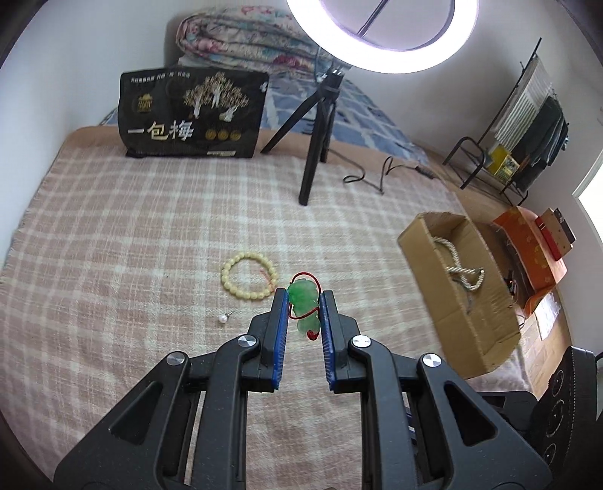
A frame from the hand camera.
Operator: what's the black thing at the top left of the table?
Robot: a black package with a tree design
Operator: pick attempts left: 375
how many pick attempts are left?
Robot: 375 pick attempts
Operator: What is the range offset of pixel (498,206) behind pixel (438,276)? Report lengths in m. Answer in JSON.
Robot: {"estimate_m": 1.480}
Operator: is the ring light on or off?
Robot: The ring light is on.
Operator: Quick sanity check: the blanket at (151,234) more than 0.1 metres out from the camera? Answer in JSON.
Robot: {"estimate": true}
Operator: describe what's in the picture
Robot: A gripper holds a green pendant with red cord over a checked tablecloth with a beaded bracelet, a black package and a cardboard box, with a lit ring light and a bed behind.
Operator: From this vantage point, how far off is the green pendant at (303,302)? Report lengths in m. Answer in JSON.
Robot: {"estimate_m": 0.115}
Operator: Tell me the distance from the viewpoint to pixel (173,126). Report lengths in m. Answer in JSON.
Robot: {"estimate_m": 0.278}
